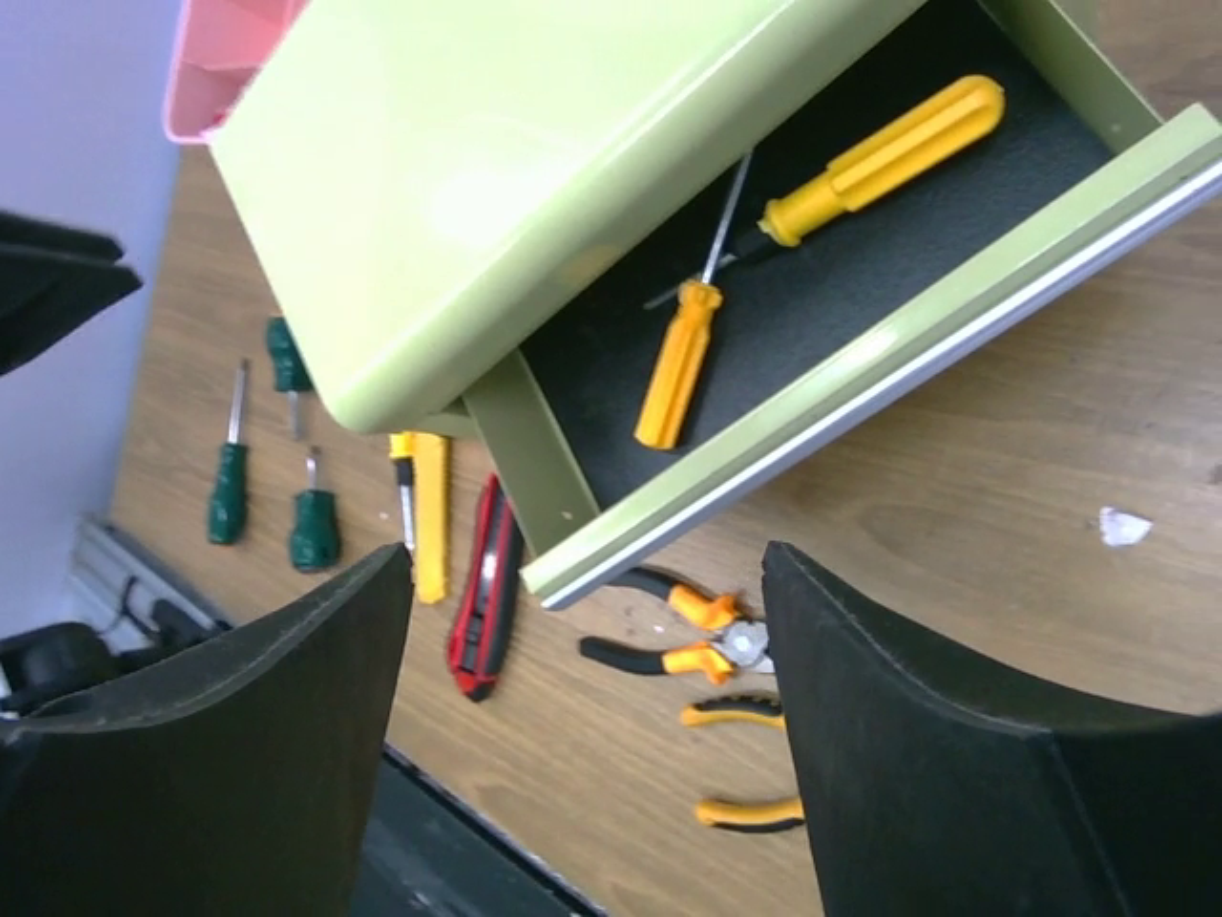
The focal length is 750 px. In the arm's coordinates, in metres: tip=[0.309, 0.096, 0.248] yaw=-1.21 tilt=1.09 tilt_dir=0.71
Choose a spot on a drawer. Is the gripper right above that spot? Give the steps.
Drawer: pixel (833, 325)
Where the gripper would land: (882, 551)
Gap right in the picture ≈ 0.007 m, ignoring height (the point only appears left of the landing spot because of the viewpoint)
Gap up in the picture ≈ 0.084 m
Picture right, in the arm's axes = (cos(yaw), sin(yaw)) = (cos(-1.21), sin(-1.21)) = (0.353, -0.936)
Picture up, in the arm's axes = (-sin(yaw), cos(yaw)) = (0.936, 0.353)
Move = gap right · picture right + gap up · picture up = 0.007 · (0.353, -0.936) + 0.084 · (0.936, 0.353) = (0.081, 0.023) m
Goal = tip + move = (0.309, 0.096) + (0.081, 0.023) = (0.390, 0.119) m
Length of the move = √(0.081² + 0.023²) = 0.084 m
Lined up (within 0.02 m)? 0.084 ≥ 0.02, so no
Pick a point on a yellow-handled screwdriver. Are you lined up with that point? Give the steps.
Yellow-handled screwdriver: pixel (951, 119)
Where the gripper would land: (882, 551)
Gap right in the picture ≈ 0.055 m
Gap up in the picture ≈ 0.140 m
Picture right, in the arm's axes = (cos(yaw), sin(yaw)) = (cos(-1.21), sin(-1.21)) = (0.353, -0.936)
Picture up, in the arm's axes = (-sin(yaw), cos(yaw)) = (0.936, 0.353)
Move = gap right · picture right + gap up · picture up = 0.055 · (0.353, -0.936) + 0.140 · (0.936, 0.353) = (0.150, -0.002) m
Goal = tip + move = (0.309, 0.096) + (0.150, -0.002) = (0.459, 0.094) m
Length of the move = √(0.150² + (-0.002)²) = 0.150 m
Lined up (within 0.02 m)? 0.150 ≥ 0.02, so no
